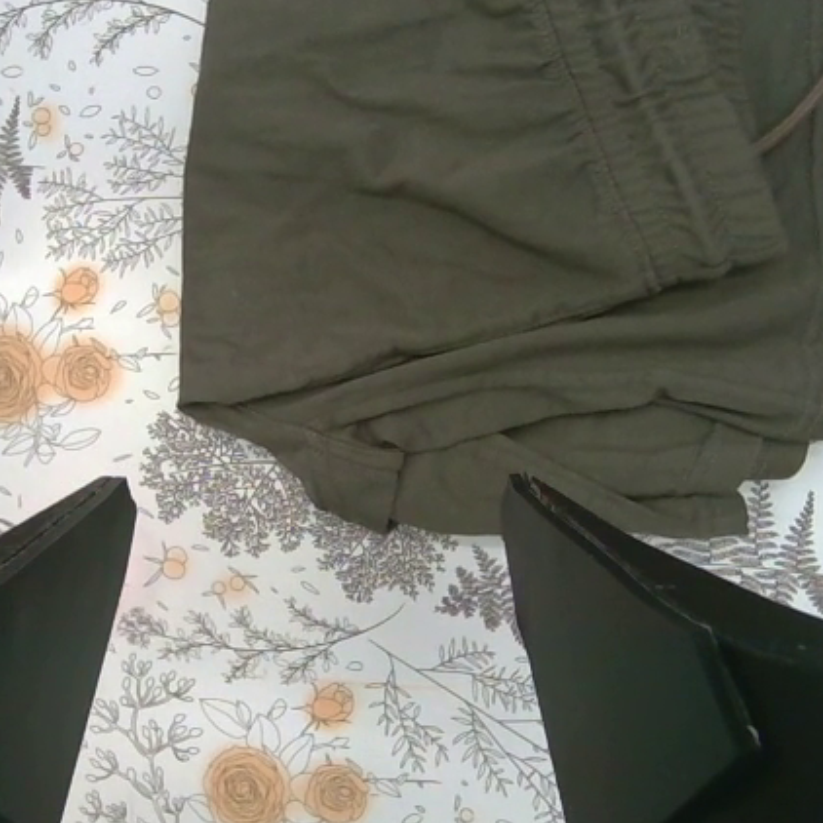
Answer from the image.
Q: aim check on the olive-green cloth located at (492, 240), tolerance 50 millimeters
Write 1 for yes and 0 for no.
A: 0
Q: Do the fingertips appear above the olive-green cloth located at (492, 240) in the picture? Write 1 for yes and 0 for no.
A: 0.
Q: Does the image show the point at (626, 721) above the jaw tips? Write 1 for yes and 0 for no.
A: 0.
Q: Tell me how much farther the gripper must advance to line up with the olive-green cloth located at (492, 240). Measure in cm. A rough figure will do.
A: About 16 centimeters.
